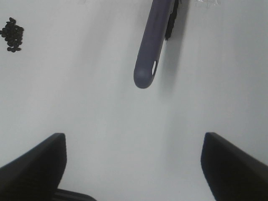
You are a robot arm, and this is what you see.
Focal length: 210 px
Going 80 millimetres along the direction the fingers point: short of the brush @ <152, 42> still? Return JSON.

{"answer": true}

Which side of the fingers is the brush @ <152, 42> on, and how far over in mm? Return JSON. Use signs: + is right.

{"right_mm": 28}

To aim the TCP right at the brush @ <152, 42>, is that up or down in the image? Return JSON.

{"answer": "up"}

